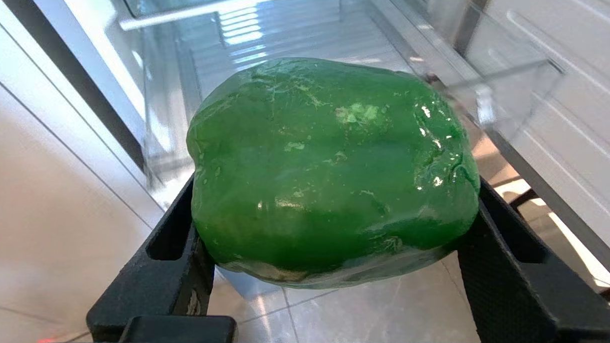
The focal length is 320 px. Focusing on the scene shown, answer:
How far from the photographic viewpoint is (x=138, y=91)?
0.467 metres

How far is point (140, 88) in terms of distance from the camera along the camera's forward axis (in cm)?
46.9

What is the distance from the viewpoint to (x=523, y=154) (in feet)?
1.455

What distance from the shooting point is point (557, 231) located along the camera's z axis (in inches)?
45.40

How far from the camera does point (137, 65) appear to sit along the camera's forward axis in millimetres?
464

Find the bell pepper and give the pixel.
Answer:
(331, 169)

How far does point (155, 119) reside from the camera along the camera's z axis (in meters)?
0.424
